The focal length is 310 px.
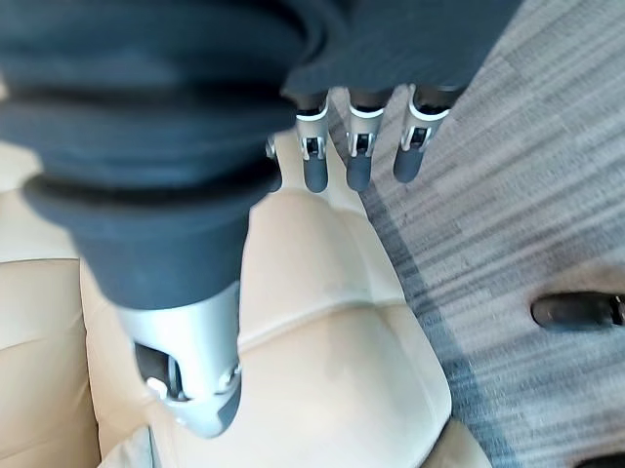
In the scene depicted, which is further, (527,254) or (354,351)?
(527,254)

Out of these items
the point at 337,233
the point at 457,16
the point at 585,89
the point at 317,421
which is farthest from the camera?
the point at 585,89

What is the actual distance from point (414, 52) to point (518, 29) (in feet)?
2.53

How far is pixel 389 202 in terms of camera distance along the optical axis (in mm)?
716

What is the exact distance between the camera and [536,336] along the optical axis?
21.67 inches

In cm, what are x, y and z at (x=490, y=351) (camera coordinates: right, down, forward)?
(36.7, 19.4, 58.8)

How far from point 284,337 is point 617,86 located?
2.248 ft

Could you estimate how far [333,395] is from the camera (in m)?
0.33

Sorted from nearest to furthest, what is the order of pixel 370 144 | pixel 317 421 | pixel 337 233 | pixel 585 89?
pixel 370 144 → pixel 317 421 → pixel 337 233 → pixel 585 89

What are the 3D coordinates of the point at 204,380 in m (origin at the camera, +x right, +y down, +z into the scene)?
(-0.025, 0.035, 0.081)

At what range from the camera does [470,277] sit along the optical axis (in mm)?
614

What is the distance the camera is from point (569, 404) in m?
0.52

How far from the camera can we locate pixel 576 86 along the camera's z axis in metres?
0.53

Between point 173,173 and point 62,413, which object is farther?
point 62,413

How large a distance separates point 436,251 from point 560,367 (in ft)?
0.93

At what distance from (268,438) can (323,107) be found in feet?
1.19

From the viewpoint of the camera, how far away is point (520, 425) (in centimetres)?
55.3

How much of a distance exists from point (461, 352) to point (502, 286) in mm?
152

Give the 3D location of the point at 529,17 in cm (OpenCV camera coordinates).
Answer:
(45.0, -45.4, 58.6)

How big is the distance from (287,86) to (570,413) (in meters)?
0.72

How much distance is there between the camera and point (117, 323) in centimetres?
59.0

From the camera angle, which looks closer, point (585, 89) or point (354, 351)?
point (354, 351)

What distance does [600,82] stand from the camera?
1.691ft
